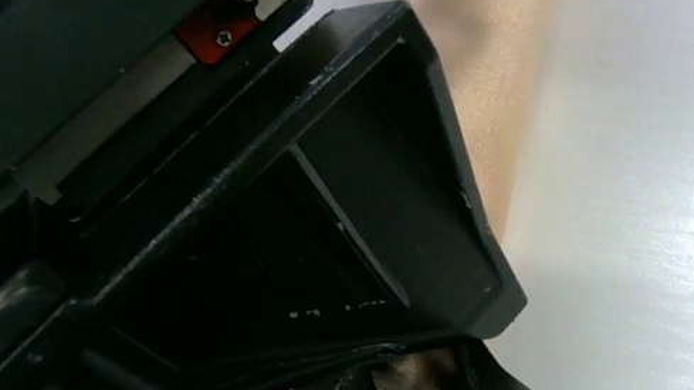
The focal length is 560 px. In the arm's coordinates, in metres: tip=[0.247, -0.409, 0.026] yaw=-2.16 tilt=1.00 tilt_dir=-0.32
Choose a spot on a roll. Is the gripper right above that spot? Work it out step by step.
Roll: pixel (487, 53)
Where the gripper would land: (410, 336)
Gap right in the image: about 0.025 m
Gap up in the image: about 0.070 m
Image right, in the arm's axes = (cos(yaw), sin(yaw)) = (cos(-2.16), sin(-2.16)) = (-0.556, -0.831)
Image up, in the arm's axes = (-sin(yaw), cos(yaw)) = (0.831, -0.556)
Move = gap right * image right + gap up * image up = 0.025 * (-0.556, -0.831) + 0.070 * (0.831, -0.556) = (0.044, -0.060) m
Target = tip + move = (0.247, -0.409) + (0.044, -0.060) = (0.291, -0.469) m
Length of the move = sqrt(0.044^2 + (-0.060)^2) = 0.074 m
Lined up (within 0.02 m)? 0.074 >= 0.02, so no
